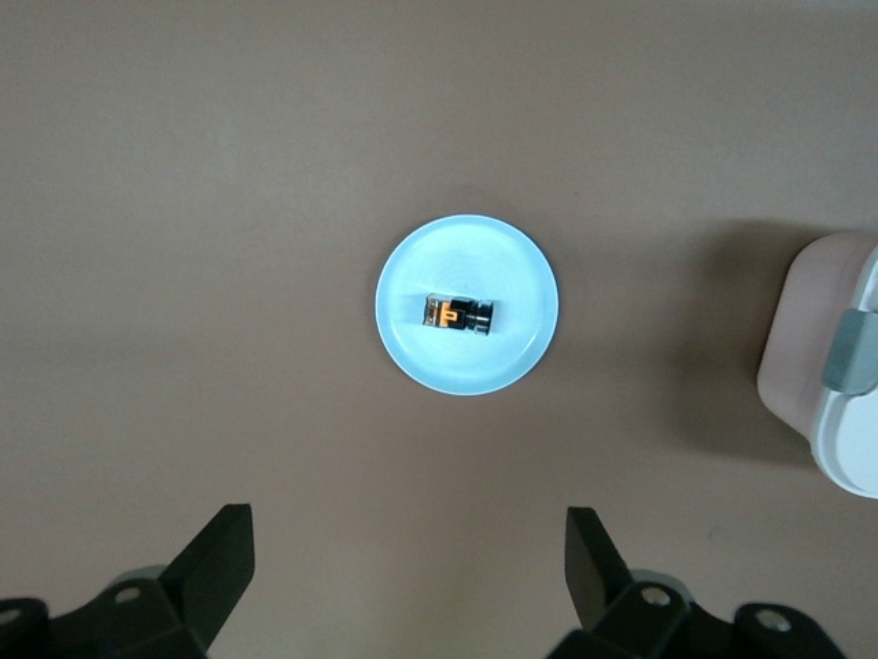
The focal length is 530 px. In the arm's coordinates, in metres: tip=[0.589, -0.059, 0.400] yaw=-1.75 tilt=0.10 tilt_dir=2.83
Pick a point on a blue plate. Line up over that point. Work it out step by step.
Blue plate: pixel (476, 257)
Where the gripper would land: (437, 329)
Offset right in the image ~ 0.040 m
Offset up in the image ~ 0.069 m
Image right, in the arm's axes = (cos(yaw), sin(yaw)) = (cos(-1.75), sin(-1.75)) = (-0.178, -0.984)
Image up, in the arm's axes = (-sin(yaw), cos(yaw)) = (0.984, -0.178)
Move = offset right * image right + offset up * image up = 0.040 * (-0.178, -0.984) + 0.069 * (0.984, -0.178) = (0.061, -0.052) m
Target = tip + move = (0.589, -0.059) + (0.061, -0.052) = (0.650, -0.111) m
Distance to move = sqrt(0.061**2 + (-0.052)**2) = 0.080 m
Lined up before the move (within 0.02 m)? 0.080 >= 0.02, so no
